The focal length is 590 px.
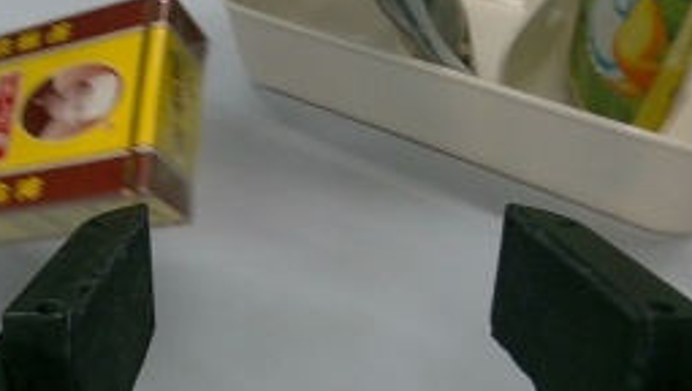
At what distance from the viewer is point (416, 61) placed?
0.221 metres

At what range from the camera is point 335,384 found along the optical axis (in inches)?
7.54

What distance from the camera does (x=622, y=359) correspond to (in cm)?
7.5

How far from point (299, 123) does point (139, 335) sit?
0.650 ft

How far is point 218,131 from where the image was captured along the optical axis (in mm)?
274

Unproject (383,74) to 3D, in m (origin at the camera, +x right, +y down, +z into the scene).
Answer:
(0.014, -0.047, 0.234)

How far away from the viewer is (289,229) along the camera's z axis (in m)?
0.234

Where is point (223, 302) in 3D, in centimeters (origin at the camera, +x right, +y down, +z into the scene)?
(-4.5, 3.9, 21.2)

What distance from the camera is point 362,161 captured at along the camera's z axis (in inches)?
10.20

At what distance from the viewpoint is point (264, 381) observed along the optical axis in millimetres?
192

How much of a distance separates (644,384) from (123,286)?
0.067m

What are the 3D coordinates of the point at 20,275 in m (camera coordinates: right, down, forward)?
(-0.130, 0.032, 0.220)

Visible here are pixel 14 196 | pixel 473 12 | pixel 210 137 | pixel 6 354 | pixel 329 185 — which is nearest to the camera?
pixel 6 354

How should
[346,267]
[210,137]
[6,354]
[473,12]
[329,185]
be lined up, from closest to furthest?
[6,354] < [346,267] < [329,185] < [210,137] < [473,12]

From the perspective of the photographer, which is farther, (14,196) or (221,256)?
(221,256)

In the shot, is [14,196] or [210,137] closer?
[14,196]

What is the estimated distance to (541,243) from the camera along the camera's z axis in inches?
3.64

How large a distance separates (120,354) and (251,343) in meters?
0.127

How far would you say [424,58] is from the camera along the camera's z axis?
0.222m

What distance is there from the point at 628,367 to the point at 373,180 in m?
0.181

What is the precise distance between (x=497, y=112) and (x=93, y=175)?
0.461 feet

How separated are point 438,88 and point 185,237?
0.113 metres

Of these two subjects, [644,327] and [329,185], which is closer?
[644,327]
